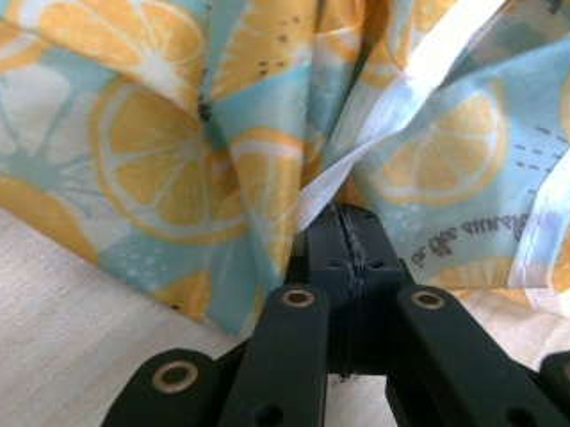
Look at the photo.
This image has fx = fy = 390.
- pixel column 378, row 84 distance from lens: 0.082 meters
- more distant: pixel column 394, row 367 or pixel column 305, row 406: pixel column 394, row 367
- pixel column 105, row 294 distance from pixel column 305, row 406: 0.073 meters
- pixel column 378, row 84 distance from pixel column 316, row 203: 0.030 meters
